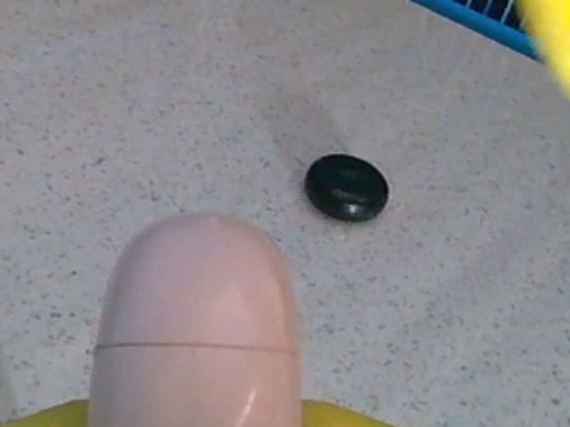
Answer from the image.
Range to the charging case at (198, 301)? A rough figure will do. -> 7 centimeters
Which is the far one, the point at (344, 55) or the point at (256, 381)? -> the point at (344, 55)
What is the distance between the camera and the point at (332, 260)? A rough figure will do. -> 42 centimeters
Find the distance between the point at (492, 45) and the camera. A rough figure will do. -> 68 centimeters
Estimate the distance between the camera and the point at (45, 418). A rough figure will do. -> 8 centimeters
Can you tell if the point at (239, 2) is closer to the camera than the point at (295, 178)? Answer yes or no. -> no
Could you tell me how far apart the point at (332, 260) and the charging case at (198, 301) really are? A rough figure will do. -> 35 centimeters
